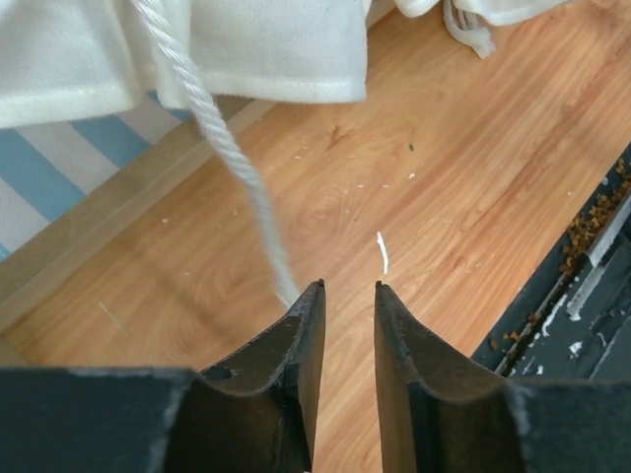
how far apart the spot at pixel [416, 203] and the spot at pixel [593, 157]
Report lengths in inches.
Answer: Somewhere around 8.1 in.
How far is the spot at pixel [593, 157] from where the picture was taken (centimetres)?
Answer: Looks like 40.0 cm.
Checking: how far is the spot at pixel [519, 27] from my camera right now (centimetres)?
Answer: That's 41.1 cm.
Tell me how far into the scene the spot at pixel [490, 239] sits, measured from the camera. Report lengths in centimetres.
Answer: Approximately 35.7 cm.
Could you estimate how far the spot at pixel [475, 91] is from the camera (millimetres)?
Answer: That's 384 mm.
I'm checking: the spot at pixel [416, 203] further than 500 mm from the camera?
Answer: No
